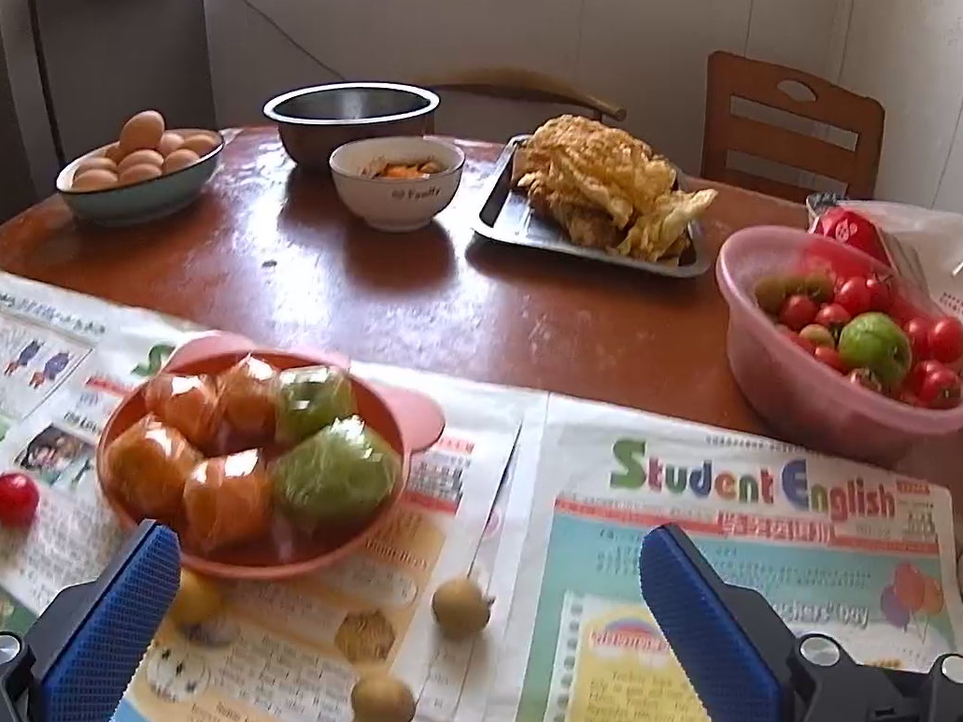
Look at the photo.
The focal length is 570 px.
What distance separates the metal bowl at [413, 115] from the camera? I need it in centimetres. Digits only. 52.4
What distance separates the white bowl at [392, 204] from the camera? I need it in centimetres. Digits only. 44.3
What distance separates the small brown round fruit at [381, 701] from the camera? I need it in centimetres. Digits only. 17.6
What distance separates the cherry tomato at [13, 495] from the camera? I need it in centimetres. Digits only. 23.5
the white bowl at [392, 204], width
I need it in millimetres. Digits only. 101
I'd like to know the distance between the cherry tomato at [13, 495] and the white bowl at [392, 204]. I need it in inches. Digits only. 13.4
